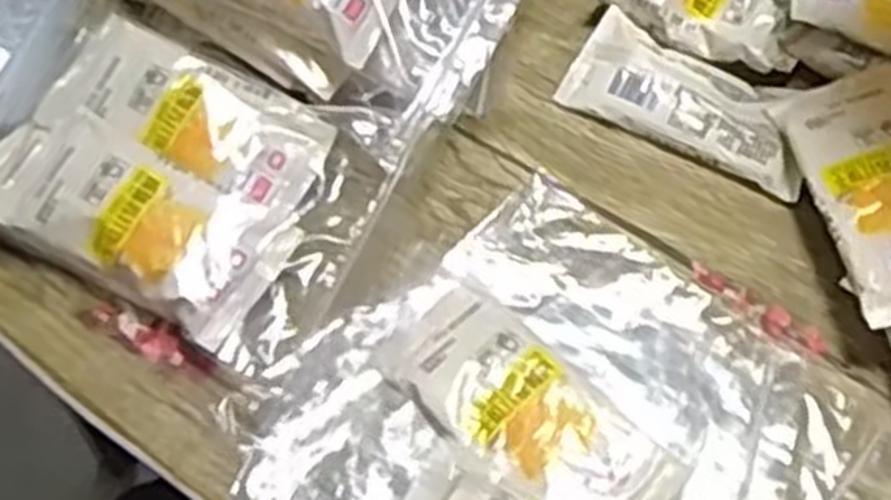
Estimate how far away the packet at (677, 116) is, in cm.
59.8
